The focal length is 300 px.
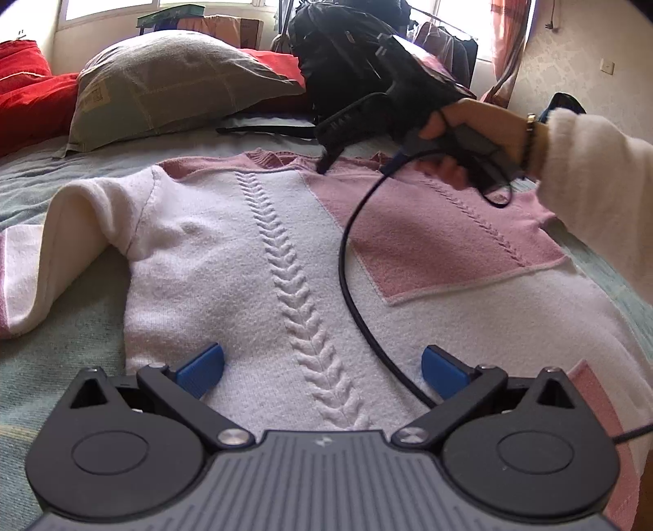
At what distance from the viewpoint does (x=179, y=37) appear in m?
0.464

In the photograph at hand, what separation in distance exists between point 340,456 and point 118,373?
0.378ft

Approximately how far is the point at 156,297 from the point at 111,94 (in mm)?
476

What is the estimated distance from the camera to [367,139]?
280 millimetres

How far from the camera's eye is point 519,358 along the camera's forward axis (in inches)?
6.31

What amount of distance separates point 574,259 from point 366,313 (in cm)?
36.4

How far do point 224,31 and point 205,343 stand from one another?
178.6 cm

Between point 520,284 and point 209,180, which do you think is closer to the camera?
point 520,284

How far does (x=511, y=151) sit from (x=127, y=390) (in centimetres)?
29.8

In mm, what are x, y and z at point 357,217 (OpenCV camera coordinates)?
(29, -49, 256)

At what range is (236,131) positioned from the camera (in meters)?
0.456

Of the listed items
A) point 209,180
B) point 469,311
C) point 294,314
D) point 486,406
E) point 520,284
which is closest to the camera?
point 486,406

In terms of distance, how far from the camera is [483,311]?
7.49 inches

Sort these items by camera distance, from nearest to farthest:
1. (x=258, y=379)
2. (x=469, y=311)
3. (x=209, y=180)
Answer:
(x=258, y=379), (x=469, y=311), (x=209, y=180)

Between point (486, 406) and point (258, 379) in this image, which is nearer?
point (486, 406)

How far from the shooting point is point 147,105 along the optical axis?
391 millimetres

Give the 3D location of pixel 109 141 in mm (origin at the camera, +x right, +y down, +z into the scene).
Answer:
(-351, -220, 370)

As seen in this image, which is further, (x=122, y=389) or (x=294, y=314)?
(x=294, y=314)

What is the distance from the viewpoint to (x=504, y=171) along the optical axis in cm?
21.5

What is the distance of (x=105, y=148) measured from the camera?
0.362 metres

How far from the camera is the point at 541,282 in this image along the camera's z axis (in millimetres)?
237

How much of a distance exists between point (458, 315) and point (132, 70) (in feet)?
2.057

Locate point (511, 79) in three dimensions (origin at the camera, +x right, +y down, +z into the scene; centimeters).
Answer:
(125.3, -130.4, 142.1)
